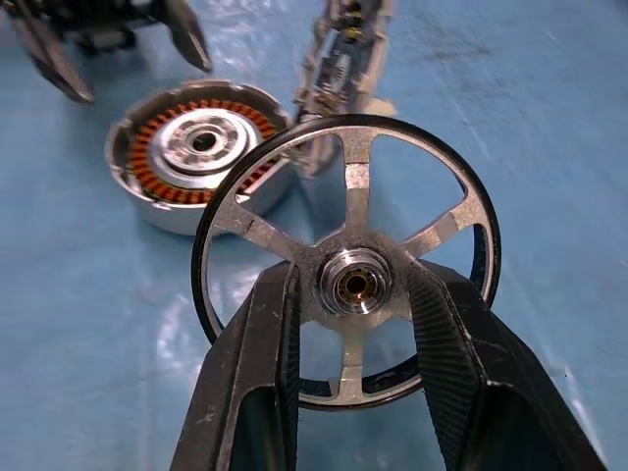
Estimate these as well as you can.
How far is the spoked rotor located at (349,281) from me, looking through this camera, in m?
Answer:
0.098 m from the camera.
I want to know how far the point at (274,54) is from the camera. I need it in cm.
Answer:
Around 30.1 cm.
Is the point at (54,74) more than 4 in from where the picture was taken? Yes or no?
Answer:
Yes
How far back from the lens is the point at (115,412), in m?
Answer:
0.158 m from the camera.
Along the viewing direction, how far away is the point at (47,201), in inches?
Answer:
That's 8.5 in.
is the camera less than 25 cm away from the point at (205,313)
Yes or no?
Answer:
Yes
